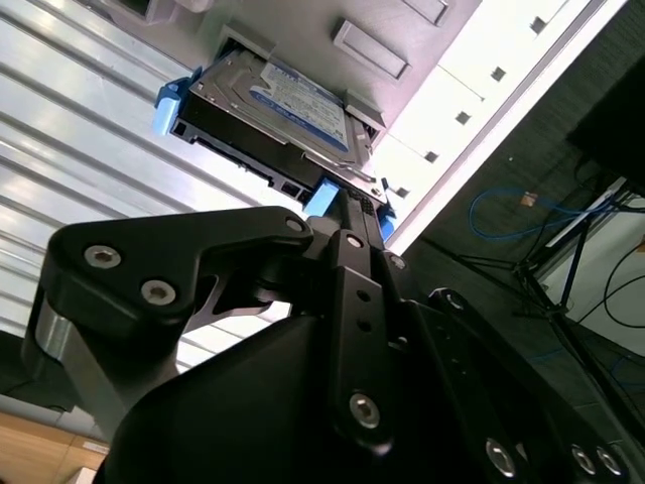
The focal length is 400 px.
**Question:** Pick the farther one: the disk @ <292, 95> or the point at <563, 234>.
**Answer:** The point at <563, 234>.

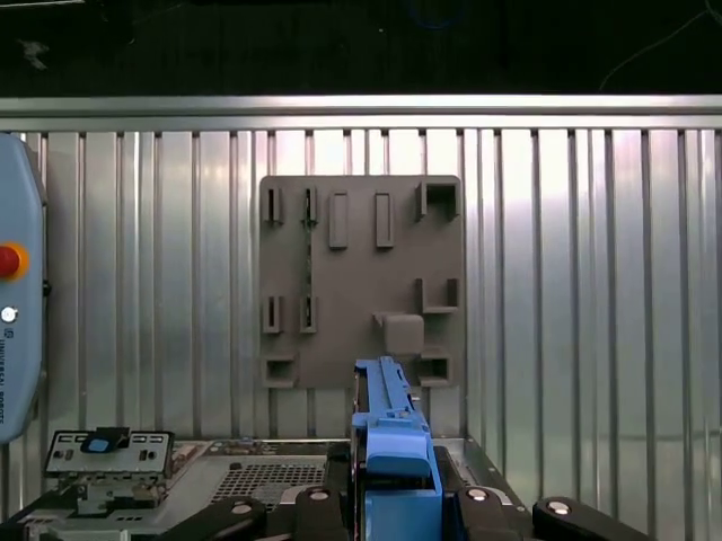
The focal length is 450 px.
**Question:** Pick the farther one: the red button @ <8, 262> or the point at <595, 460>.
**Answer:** The point at <595, 460>.

